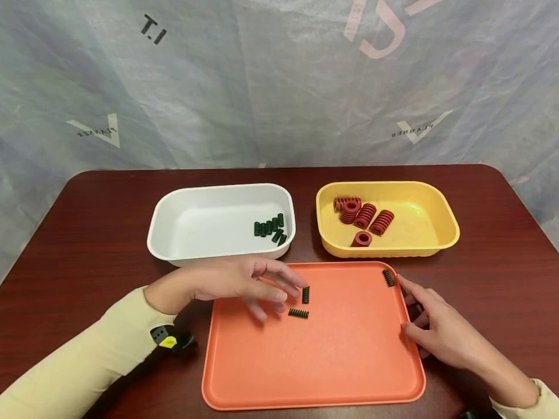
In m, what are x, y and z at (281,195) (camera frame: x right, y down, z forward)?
(0.005, -0.031, 0.560)

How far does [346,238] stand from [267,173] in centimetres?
26.1

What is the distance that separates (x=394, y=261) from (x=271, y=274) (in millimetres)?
234

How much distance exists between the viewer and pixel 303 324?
42.6 cm

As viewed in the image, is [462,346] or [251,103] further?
[251,103]

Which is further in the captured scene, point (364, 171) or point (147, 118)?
point (364, 171)

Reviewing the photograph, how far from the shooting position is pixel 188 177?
65.4 cm

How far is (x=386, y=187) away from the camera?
1.837 ft

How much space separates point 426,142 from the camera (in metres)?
0.582

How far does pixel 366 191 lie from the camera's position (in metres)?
0.560

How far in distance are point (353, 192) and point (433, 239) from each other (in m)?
0.181

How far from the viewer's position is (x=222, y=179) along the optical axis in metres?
0.649

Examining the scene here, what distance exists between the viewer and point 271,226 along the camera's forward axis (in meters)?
0.537

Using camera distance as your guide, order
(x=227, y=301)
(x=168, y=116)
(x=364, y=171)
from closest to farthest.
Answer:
(x=227, y=301)
(x=168, y=116)
(x=364, y=171)

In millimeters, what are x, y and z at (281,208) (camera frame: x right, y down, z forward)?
(4, -1, 557)

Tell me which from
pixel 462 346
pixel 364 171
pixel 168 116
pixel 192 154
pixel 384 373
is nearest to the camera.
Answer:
pixel 462 346

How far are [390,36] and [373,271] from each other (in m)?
0.393

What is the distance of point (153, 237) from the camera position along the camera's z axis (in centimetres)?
47.5

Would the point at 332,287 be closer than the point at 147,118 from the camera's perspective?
Yes

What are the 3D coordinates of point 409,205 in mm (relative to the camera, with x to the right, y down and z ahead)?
(270, -10, 554)

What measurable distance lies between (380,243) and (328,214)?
12.0 cm

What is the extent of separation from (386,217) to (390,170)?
0.624 ft

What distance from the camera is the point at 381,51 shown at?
1.246ft
